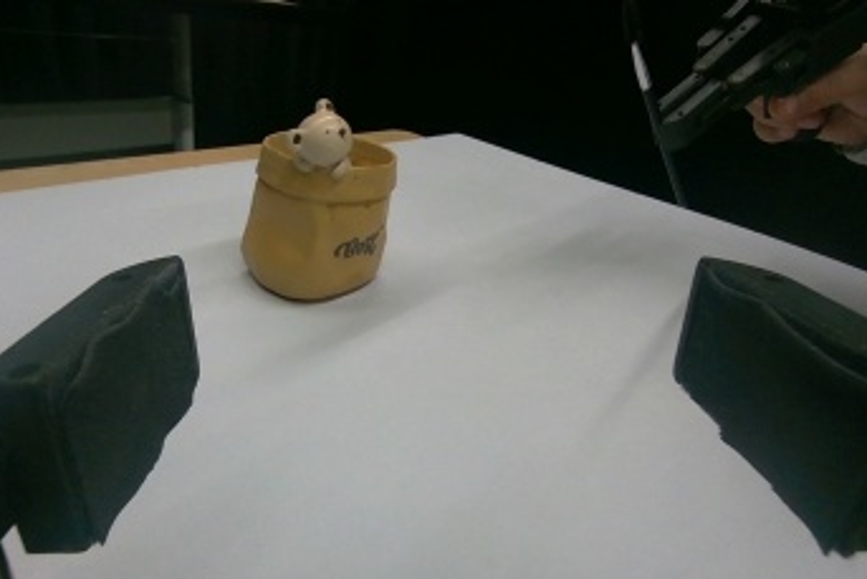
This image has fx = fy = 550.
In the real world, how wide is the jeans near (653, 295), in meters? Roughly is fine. not in view
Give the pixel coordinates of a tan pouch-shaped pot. (314, 233)
